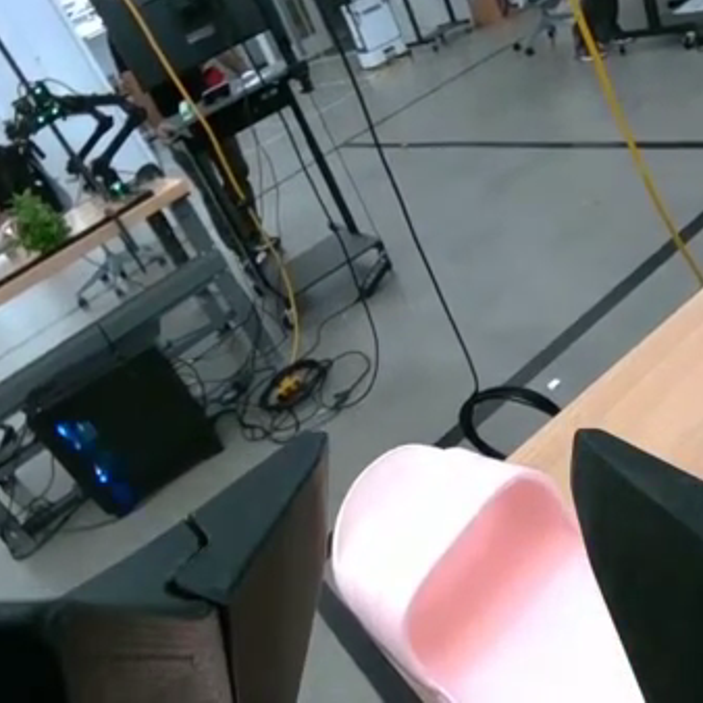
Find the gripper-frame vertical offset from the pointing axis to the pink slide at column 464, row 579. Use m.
It's 0.126 m down in the gripper's frame.
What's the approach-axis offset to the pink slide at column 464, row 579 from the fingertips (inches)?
The pink slide at column 464, row 579: 4.7 in.
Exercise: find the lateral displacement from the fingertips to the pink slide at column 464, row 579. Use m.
For the pink slide at column 464, row 579: 0.021 m right.
